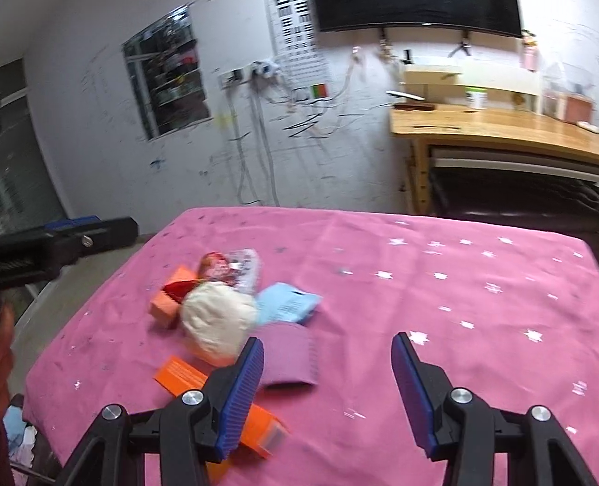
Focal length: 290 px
[INFO] Euclidean pixel (148, 358)–the purple paper cup sleeve near (287, 354): 5.4 inches
[INFO] camera distance the light blue wrapper near (287, 302) minus pixel (313, 390): 2.2 inches
[INFO] the orange block near (168, 299) camera distance: 9.2 inches
[INFO] more distant: the wooden desk near (519, 135) or pixel (452, 451): the wooden desk near (519, 135)
